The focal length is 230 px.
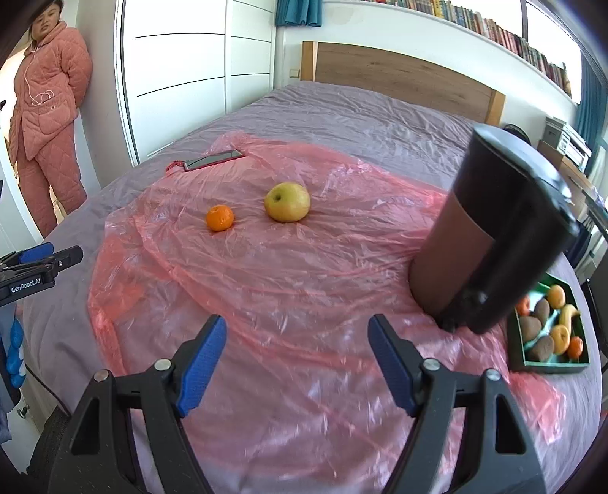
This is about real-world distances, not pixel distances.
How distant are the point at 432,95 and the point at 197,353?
1.838 m

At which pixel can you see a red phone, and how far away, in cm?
[213, 160], 55.6 cm

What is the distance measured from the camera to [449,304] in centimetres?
23.9

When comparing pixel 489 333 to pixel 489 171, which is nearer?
pixel 489 171

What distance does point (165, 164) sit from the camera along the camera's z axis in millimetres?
536

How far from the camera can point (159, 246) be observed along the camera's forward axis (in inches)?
12.56

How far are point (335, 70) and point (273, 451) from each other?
1932mm

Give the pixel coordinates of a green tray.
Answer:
[547,366]

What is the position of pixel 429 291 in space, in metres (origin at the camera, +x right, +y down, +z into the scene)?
(0.172, 0.047, 0.265)

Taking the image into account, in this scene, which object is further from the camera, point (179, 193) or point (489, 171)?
point (179, 193)

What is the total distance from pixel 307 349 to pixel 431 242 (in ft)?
0.652

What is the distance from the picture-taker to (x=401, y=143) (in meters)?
0.717

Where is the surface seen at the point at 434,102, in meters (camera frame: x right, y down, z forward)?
(0.963, -1.063, 1.153)

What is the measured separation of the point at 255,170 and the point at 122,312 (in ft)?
1.203

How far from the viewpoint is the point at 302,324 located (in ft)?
0.798

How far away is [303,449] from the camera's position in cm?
15.0

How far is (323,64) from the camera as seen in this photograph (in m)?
1.298

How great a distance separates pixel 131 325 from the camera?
21.9 cm

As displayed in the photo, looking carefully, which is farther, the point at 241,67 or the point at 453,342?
the point at 241,67

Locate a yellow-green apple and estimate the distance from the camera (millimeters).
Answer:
[287,202], 358 millimeters

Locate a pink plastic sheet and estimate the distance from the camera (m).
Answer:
[265,288], 0.274 m
